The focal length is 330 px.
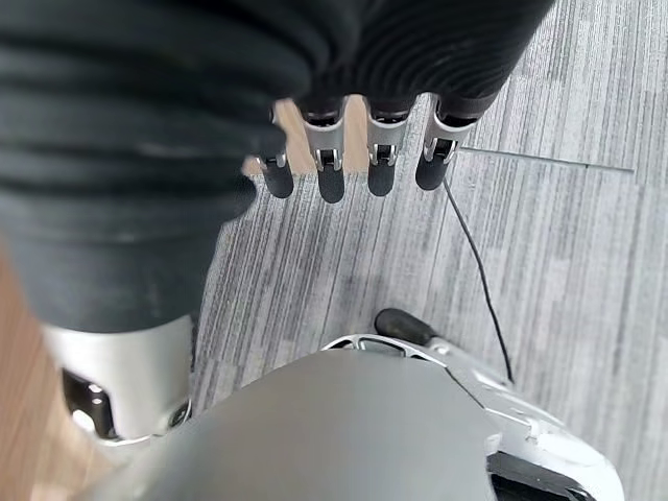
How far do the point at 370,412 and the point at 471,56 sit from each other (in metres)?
0.111

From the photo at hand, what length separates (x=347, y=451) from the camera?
0.311 feet

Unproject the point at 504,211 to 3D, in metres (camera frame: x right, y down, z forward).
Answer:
(0.337, -0.099, 0.591)

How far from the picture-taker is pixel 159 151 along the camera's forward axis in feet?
0.184

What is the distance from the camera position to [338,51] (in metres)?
0.069

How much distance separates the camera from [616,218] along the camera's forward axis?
22.21 inches

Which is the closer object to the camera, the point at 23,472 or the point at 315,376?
the point at 315,376

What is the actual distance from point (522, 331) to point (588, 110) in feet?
1.380

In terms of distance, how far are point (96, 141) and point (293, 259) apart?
0.588 meters

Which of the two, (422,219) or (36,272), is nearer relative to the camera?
(36,272)

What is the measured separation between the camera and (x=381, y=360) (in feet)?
0.548

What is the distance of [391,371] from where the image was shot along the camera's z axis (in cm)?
15.7

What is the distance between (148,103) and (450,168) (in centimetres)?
64.5

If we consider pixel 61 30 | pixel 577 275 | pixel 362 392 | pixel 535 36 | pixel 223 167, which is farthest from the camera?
pixel 535 36

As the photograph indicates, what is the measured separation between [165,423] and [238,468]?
0.019m

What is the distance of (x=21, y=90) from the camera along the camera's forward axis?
0.154 ft

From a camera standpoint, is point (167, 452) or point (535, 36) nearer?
point (167, 452)

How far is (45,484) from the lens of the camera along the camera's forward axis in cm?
59.8

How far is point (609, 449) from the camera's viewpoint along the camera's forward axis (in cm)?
52.3

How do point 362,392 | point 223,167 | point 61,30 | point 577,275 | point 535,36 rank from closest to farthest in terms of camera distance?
point 61,30
point 223,167
point 362,392
point 577,275
point 535,36

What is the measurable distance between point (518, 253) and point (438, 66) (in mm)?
592

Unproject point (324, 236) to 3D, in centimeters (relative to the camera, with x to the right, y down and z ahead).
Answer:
(1.3, -5.8, 63.6)

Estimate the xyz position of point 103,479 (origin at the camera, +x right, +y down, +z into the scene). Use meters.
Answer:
(-0.047, 0.047, 0.072)
